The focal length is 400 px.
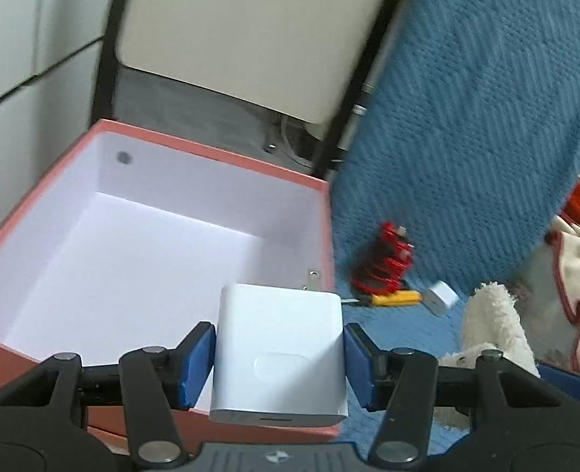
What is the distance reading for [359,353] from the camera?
4.73 inches

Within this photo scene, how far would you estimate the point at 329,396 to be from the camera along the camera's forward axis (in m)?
0.13

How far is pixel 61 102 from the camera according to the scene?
2.000ft

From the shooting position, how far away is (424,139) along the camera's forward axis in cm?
49.4

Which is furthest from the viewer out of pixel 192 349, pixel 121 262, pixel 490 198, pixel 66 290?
pixel 490 198

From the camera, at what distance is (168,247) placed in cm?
49.8

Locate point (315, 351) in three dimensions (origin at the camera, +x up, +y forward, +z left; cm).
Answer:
(-3.8, 13.4, -0.9)

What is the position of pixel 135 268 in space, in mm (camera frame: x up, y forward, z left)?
(-37, 457, 180)

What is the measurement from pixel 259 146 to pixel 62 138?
1.00 meters

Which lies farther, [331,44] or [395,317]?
[395,317]

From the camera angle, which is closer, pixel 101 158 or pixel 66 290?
pixel 66 290

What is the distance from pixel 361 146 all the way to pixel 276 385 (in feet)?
1.35

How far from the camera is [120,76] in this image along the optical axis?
1.638 ft

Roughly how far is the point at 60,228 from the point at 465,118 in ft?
1.69

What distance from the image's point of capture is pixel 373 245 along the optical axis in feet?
1.87

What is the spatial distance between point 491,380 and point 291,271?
1.470 feet

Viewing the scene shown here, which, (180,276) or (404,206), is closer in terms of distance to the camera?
(180,276)

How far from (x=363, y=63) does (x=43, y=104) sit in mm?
491

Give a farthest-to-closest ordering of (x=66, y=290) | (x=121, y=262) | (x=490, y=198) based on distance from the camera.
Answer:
1. (x=490, y=198)
2. (x=121, y=262)
3. (x=66, y=290)

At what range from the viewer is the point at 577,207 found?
597 mm

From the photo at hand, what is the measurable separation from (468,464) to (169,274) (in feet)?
1.47

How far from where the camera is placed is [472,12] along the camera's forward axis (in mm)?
393

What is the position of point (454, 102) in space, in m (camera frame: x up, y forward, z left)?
(0.166, 0.464, -0.205)
